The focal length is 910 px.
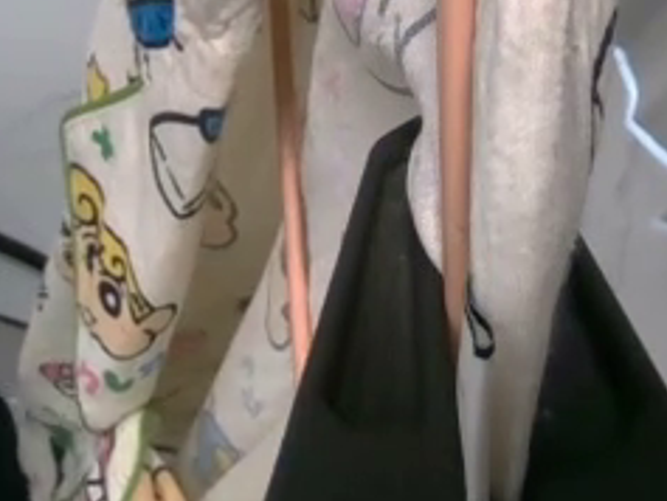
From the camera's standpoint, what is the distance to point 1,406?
864mm

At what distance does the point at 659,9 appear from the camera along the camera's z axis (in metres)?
1.496

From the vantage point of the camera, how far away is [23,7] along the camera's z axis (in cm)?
129.7

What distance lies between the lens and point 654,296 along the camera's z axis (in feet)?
4.700

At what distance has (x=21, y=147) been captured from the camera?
121.4 cm

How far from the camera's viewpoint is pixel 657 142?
1545 millimetres

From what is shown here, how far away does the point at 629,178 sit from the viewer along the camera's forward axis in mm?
1511
